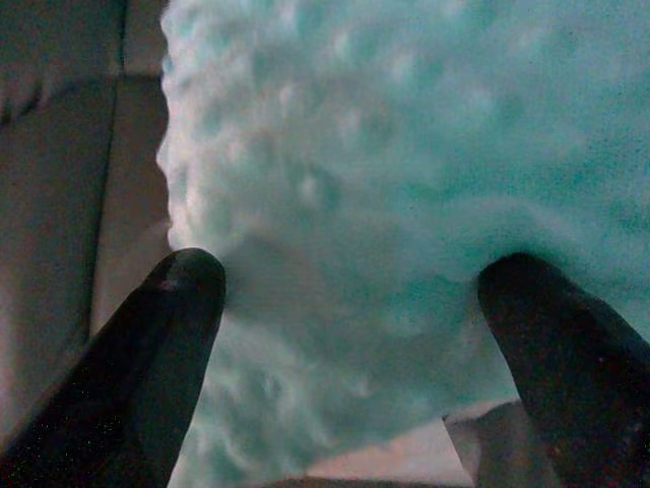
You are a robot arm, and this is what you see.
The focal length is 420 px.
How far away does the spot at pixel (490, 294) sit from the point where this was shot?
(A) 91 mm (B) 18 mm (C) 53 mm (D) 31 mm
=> A
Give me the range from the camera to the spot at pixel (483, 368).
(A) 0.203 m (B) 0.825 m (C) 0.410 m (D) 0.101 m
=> D
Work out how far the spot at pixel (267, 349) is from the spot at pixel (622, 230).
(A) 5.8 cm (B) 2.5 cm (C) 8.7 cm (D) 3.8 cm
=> C
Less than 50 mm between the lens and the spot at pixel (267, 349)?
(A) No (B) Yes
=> A
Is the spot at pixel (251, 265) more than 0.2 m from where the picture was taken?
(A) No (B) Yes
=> A
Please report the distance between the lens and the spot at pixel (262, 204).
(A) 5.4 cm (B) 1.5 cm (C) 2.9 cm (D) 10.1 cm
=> D
